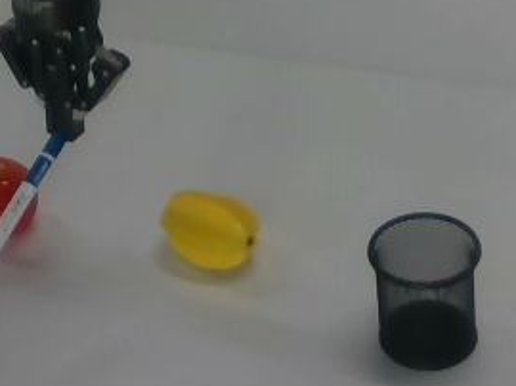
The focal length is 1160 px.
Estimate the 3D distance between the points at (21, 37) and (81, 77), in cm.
6.2
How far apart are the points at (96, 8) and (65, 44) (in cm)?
4.1
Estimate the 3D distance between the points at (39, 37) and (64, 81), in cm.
4.3
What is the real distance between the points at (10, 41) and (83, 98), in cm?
8.4
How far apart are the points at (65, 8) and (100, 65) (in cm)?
6.5
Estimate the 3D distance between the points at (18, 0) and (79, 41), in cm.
6.2
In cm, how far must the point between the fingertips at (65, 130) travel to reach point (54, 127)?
1.2
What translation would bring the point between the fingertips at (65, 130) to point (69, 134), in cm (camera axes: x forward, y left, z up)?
-1.7, -0.6, -0.3
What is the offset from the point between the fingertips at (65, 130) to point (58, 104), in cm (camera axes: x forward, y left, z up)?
-1.1, 0.6, 2.4
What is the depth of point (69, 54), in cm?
99.0
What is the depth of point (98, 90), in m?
0.993
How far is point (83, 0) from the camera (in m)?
0.955
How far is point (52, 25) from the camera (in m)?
0.954
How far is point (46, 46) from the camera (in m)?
1.000
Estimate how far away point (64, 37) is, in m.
0.984
